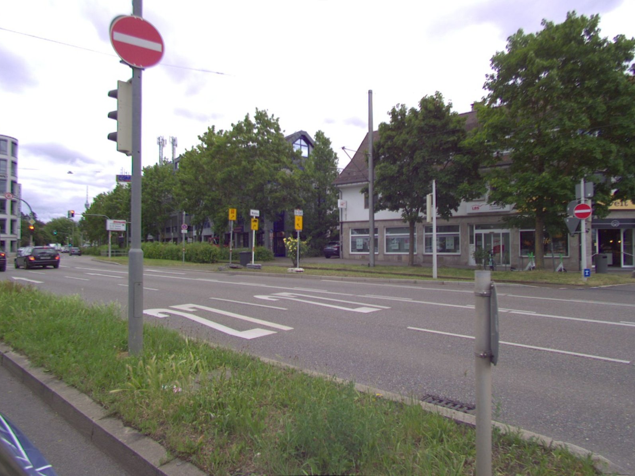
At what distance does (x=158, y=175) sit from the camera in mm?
60120

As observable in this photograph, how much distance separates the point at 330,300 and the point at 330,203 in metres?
30.8

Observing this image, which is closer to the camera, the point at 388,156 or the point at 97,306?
the point at 97,306

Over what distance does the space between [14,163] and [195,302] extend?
81.8 m

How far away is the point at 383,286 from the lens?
14331 millimetres

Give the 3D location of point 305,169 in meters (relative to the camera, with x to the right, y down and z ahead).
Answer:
(-1.12, -6.35, 37.54)

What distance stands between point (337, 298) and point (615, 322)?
6.20 metres

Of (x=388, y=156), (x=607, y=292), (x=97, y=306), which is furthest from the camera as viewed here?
(x=388, y=156)

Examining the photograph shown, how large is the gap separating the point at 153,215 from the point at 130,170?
60.6m

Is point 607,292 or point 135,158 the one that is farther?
point 607,292

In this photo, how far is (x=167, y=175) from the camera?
60.3m

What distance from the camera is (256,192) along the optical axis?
1378 inches

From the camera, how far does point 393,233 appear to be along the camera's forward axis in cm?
3153

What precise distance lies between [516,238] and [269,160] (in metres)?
21.2

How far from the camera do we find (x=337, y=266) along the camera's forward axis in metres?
27.7

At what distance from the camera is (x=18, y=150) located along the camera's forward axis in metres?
74.2

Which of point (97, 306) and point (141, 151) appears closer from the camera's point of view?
point (141, 151)

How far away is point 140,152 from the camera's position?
478cm

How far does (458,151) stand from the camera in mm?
21417

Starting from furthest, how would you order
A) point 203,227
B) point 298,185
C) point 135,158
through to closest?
1. point 203,227
2. point 298,185
3. point 135,158

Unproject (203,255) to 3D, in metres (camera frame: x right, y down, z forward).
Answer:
(-8.72, 1.29, 30.37)

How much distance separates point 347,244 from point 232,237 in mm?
27863

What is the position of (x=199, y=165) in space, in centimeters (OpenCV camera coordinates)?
(-1279, -760, 4296)
